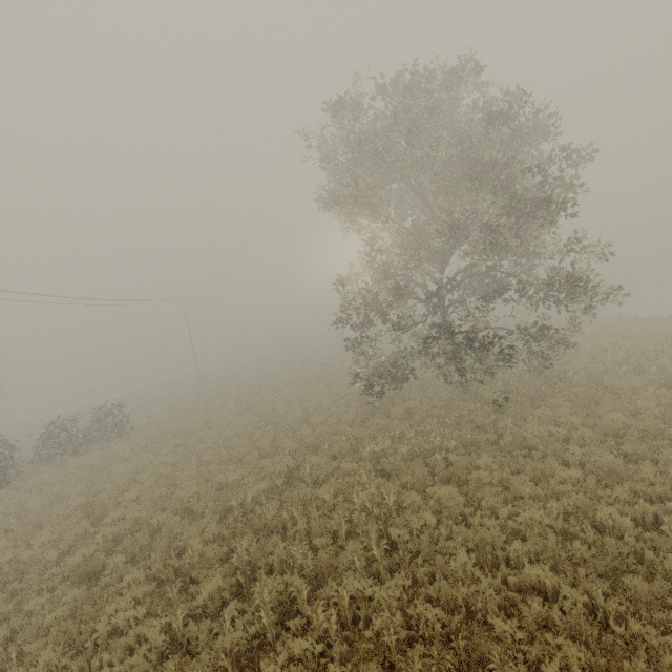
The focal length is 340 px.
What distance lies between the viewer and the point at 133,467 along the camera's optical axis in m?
16.4

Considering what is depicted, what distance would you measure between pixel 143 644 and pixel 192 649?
1.13 m

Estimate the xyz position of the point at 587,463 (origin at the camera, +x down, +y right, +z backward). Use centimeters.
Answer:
(314, 619, -827)

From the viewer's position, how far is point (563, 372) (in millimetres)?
15344

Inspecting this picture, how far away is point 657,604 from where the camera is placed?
494 cm

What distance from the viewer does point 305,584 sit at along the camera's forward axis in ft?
20.6

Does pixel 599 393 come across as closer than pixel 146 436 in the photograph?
Yes

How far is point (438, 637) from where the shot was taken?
516cm

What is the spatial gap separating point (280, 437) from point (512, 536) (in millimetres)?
10862

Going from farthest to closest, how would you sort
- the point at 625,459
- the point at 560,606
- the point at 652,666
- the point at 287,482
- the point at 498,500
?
1. the point at 287,482
2. the point at 625,459
3. the point at 498,500
4. the point at 560,606
5. the point at 652,666

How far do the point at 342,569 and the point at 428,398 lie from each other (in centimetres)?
1141

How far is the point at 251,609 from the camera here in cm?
621

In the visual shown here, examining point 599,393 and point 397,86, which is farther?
point 397,86

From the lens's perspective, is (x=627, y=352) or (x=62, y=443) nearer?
(x=627, y=352)

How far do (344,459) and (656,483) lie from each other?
8.38m

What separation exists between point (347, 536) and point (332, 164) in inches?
685

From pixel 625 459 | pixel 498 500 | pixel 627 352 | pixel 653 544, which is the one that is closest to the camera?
pixel 653 544

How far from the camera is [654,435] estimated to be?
9180mm

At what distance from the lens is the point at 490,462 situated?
931 centimetres

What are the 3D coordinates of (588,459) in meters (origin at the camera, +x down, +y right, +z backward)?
(3.07, 6.28, -8.35)

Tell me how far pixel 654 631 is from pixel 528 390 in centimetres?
1055

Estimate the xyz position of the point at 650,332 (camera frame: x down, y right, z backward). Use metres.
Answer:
(-0.22, 18.88, -20.17)
